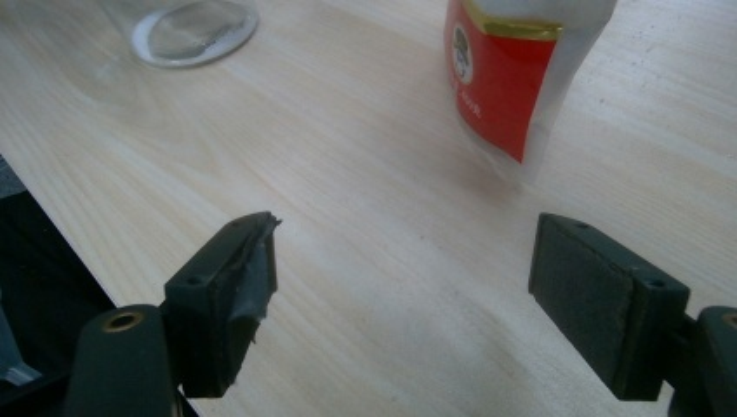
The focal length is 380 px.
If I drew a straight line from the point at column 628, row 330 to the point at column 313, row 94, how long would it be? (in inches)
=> 6.5 in
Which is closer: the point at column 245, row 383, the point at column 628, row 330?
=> The point at column 628, row 330
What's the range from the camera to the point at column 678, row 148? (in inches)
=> 6.1 in
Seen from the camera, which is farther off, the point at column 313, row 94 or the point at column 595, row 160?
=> The point at column 313, row 94
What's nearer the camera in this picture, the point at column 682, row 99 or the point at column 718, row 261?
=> The point at column 718, row 261
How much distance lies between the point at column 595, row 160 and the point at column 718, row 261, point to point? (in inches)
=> 2.1 in
